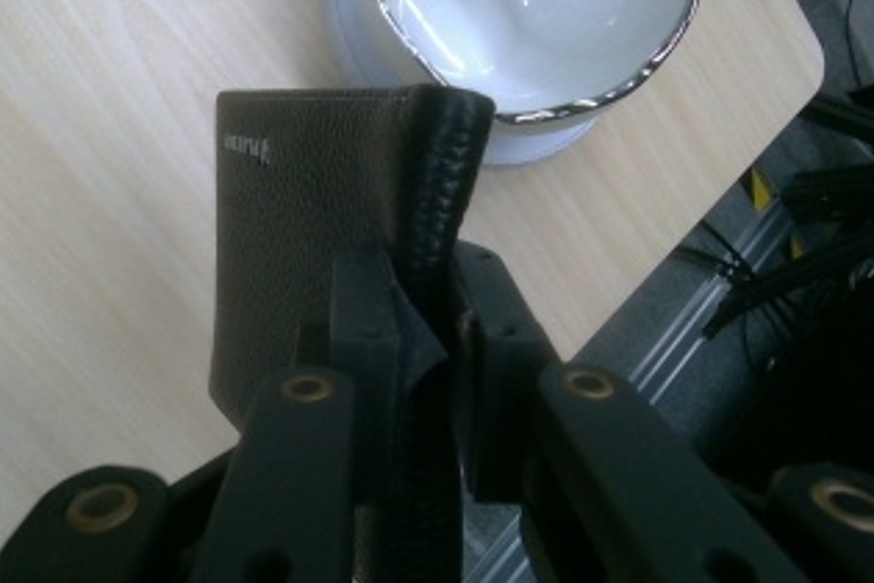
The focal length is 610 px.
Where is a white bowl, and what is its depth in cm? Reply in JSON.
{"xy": [528, 9], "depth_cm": 29.6}
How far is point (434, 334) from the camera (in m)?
0.092
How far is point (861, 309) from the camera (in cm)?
120.6
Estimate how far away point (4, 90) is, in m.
0.242
